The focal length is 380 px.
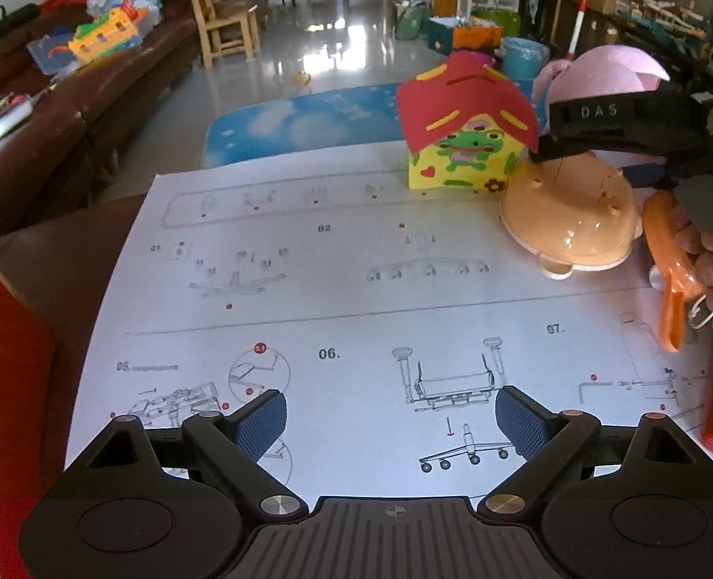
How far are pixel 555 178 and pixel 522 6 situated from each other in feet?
9.111

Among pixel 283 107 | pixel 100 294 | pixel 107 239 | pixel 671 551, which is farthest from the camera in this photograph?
pixel 283 107

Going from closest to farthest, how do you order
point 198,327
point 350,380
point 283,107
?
point 350,380 → point 198,327 → point 283,107

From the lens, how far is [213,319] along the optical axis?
22.5 centimetres

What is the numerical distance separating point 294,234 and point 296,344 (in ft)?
0.290

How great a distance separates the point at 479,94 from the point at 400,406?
0.603 feet

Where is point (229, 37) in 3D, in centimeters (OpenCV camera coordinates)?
(-88.6, -166.1, 204.0)

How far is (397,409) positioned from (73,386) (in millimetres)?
231

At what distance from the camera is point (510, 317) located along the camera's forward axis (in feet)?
0.702

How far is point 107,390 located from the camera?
19.5 centimetres

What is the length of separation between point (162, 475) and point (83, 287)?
296mm

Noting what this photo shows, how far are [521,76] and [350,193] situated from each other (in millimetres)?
1651

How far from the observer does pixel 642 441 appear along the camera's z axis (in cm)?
6.4

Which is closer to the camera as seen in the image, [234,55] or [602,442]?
[602,442]

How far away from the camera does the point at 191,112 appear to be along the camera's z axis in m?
1.580

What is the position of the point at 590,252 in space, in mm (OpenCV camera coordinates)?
(150, -25, 214)

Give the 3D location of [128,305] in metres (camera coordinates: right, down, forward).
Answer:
(-0.161, 0.010, 0.235)

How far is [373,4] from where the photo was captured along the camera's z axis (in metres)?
3.069

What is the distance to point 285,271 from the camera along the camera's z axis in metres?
0.246

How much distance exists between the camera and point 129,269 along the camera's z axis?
0.256m

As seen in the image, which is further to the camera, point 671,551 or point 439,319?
point 439,319

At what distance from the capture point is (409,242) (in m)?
0.256

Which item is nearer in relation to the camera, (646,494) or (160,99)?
(646,494)
